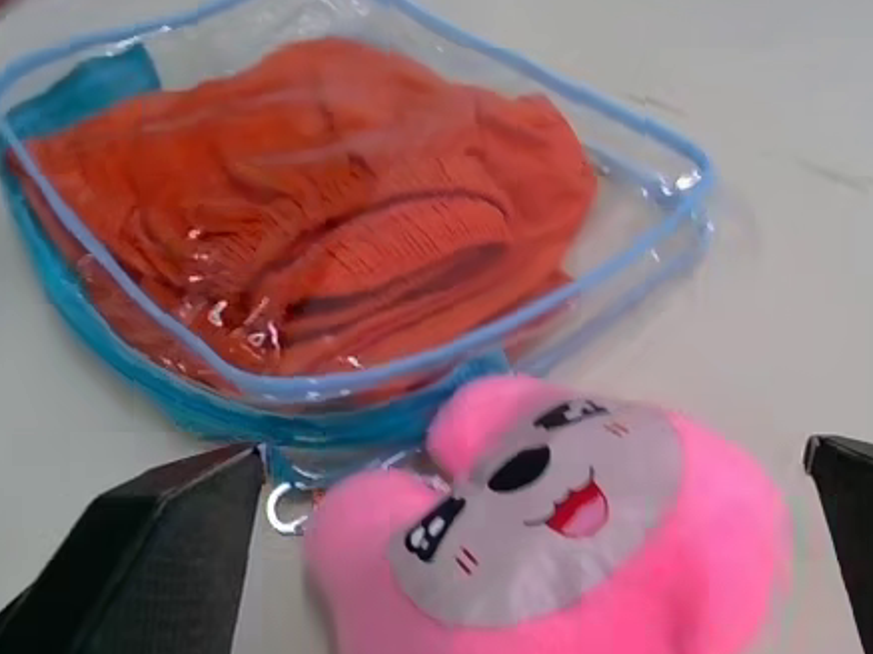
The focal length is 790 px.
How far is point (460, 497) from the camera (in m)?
0.161
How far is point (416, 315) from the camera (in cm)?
23.3
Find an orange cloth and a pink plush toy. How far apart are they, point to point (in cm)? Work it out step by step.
Orange cloth: at (332, 209), depth: about 26.0 cm
Pink plush toy: at (532, 611), depth: about 13.6 cm
Offset in the image plane: about 11.8 cm
Depth offset = 26.0 - 13.6 = 12.4 cm
Total distance = sqrt(offset in the image plane^2 + depth offset^2) = sqrt(11.8^2 + 12.4^2) = 17.1 cm
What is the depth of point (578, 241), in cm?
28.1
